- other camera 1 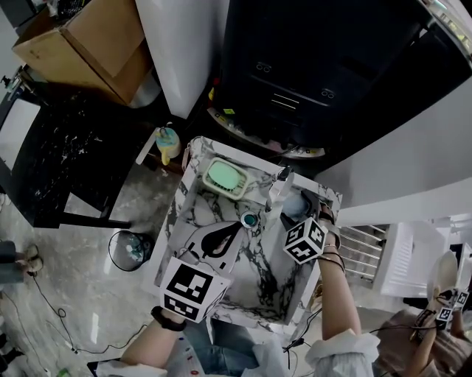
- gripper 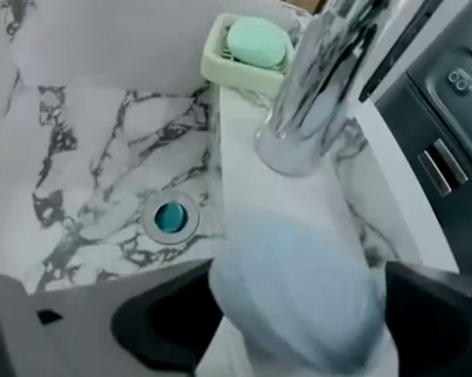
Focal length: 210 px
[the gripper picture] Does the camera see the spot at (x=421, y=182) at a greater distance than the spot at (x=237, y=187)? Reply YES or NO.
YES

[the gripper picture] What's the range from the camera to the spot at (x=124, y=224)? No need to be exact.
~22cm

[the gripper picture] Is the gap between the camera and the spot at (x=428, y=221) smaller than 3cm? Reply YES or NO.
NO

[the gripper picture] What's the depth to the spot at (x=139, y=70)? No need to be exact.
~28cm

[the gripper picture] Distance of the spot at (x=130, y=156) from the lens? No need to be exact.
~26cm

